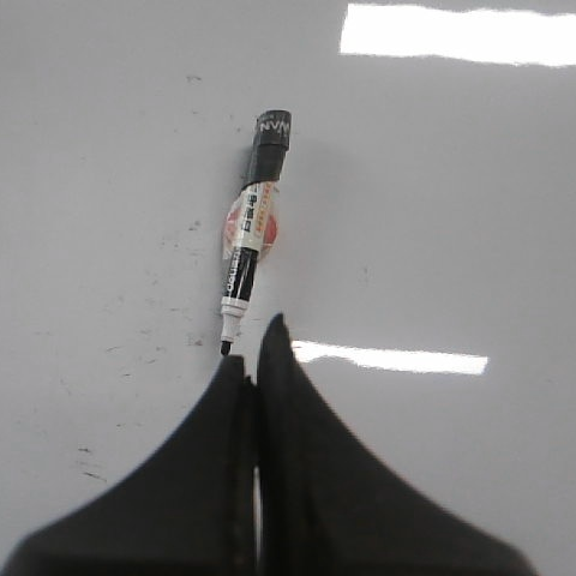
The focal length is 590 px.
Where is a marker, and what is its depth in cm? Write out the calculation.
Location: (273, 129)
Endpoints: (221, 353), (278, 111)
Size in the image = sqrt((278 - 221)^2 + (353 - 111)^2) = 249 px
Real size ≈ 13.6 cm
Distance = focal length * real size / size in the image = 590 * 13.6 / 249 = 32.2 cm
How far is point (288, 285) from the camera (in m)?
0.337
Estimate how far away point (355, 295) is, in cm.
33.7
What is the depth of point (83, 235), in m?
0.340
